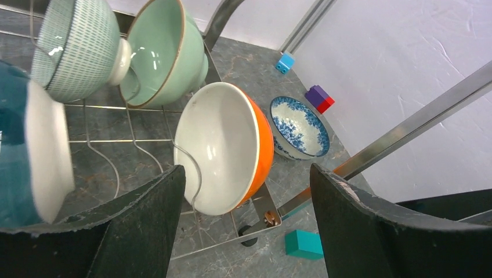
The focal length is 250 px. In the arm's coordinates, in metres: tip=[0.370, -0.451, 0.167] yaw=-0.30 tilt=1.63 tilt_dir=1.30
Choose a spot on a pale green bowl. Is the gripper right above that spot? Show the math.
Pale green bowl: at (156, 33)
Where the gripper would land: (166, 250)
Error right in the picture ≈ -0.088 m
Error up in the picture ≈ 0.201 m
Picture right, in the arm's axes = (cos(yaw), sin(yaw)) = (cos(-0.30), sin(-0.30)) = (0.955, -0.296)
Picture up, in the arm's axes = (-sin(yaw), cos(yaw)) = (0.296, 0.955)
Move = error right × picture right + error up × picture up = -0.088 × (0.955, -0.296) + 0.201 × (0.296, 0.955) = (-0.025, 0.218) m
New position = tip + move = (0.370, -0.451) + (-0.025, 0.218) = (0.345, -0.233) m
Distance to move = √((-0.025)² + 0.218²) = 0.219 m
Lined up (within 0.02 m)? 0.219 ≥ 0.02, so no
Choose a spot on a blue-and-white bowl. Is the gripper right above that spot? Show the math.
Blue-and-white bowl: at (301, 139)
Where the gripper would land: (166, 250)
Error right in the picture ≈ 0.186 m
Error up in the picture ≈ 0.217 m
Picture right, in the arm's axes = (cos(yaw), sin(yaw)) = (cos(-0.30), sin(-0.30)) = (0.955, -0.296)
Picture up, in the arm's axes = (-sin(yaw), cos(yaw)) = (0.296, 0.955)
Move = error right × picture right + error up × picture up = 0.186 × (0.955, -0.296) + 0.217 × (0.296, 0.955) = (0.242, 0.152) m
New position = tip + move = (0.370, -0.451) + (0.242, 0.152) = (0.612, -0.299) m
Distance to move = √(0.242² + 0.152²) = 0.286 m
Lined up (within 0.02 m)? 0.286 ≥ 0.02, so no
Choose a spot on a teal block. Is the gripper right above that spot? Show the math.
Teal block: at (303, 241)
Where the gripper would land: (166, 250)
Error right in the picture ≈ 0.155 m
Error up in the picture ≈ 0.029 m
Picture right, in the arm's axes = (cos(yaw), sin(yaw)) = (cos(-0.30), sin(-0.30)) = (0.955, -0.296)
Picture up, in the arm's axes = (-sin(yaw), cos(yaw)) = (0.296, 0.955)
Move = error right × picture right + error up × picture up = 0.155 × (0.955, -0.296) + 0.029 × (0.296, 0.955) = (0.157, -0.018) m
New position = tip + move = (0.370, -0.451) + (0.157, -0.018) = (0.527, -0.469) m
Distance to move = √(0.157² + (-0.018)²) = 0.158 m
Lined up (within 0.02 m)? 0.158 ≥ 0.02, so no
